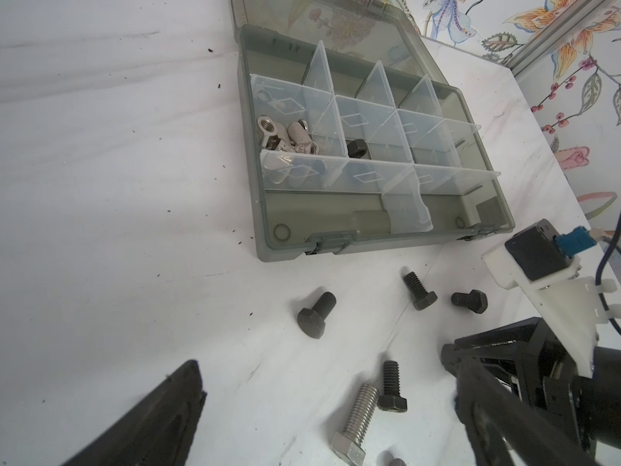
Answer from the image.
Question: Is the silver screw at x=348, y=439 to the gripper's left or to its right?
(A) left
(B) right
Answer: B

Question: Is the black screw at x=424, y=298 to the gripper's left or to its right?
(A) right
(B) left
Answer: A

Question: Is the smoky-grey organizer box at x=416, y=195 to the gripper's left or to its right?
(A) right
(B) left
Answer: A

